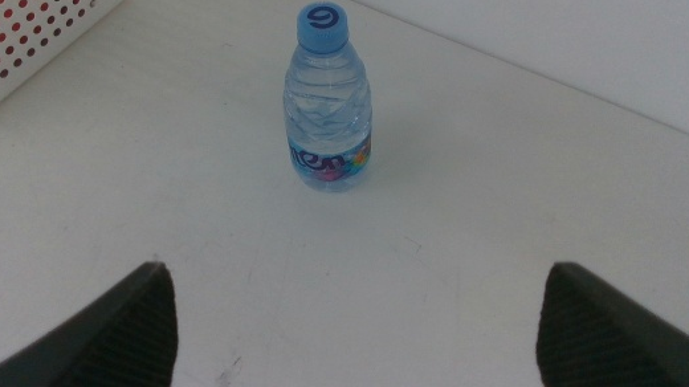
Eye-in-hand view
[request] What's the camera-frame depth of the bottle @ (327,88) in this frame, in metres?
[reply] Around 0.388 m.
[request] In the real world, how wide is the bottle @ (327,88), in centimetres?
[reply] Just about 5.9 cm.
